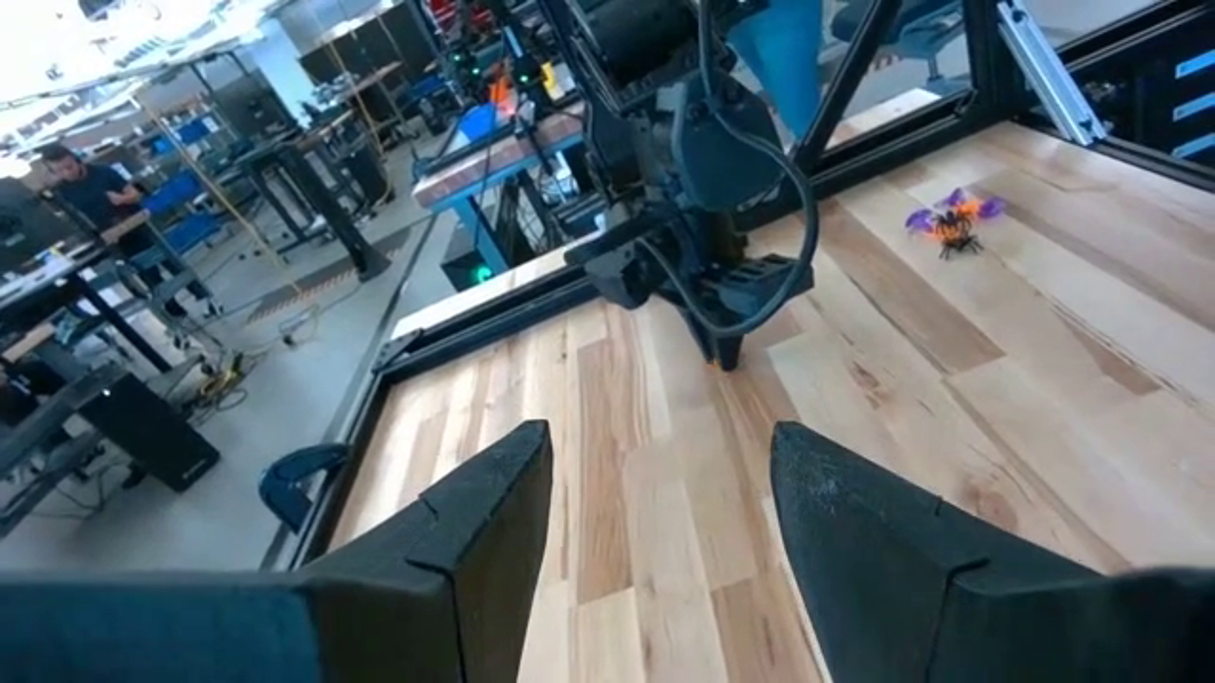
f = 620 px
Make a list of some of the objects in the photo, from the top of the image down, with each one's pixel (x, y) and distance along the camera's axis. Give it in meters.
1. blue storage bin: [428, 86], 5.675 m
2. computer monitor: [249, 107], 4.922 m
3. blue storage bin: [479, 122], 1.913 m
4. wooden workbench: [433, 188], 1.633 m
5. blue storage bin: [179, 190], 4.647 m
6. blue storage bin: [192, 230], 4.839 m
7. black computer tower: [462, 262], 2.200 m
8. wooden workbench: [1016, 323], 0.399 m
9. black computer tower: [149, 429], 2.814 m

